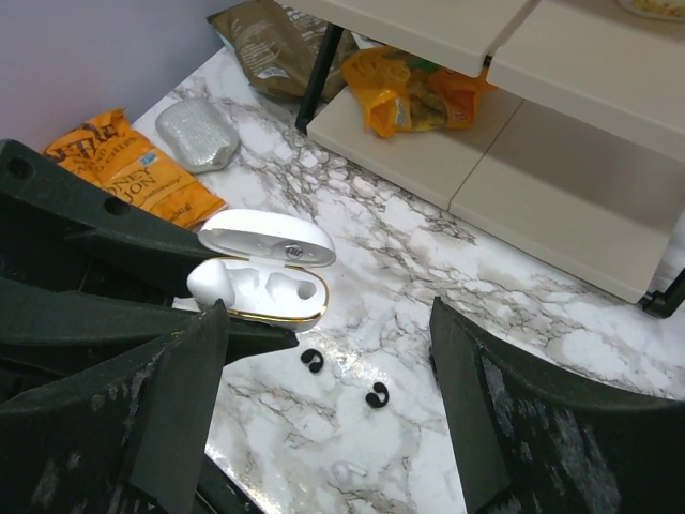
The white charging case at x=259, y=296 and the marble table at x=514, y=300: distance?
Looks like 39.3 centimetres.
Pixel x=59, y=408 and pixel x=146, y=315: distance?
Looks like 9.5 centimetres.
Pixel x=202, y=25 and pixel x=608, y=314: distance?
Looks like 74.7 centimetres.
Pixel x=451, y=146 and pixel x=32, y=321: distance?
Looks like 51.2 centimetres.
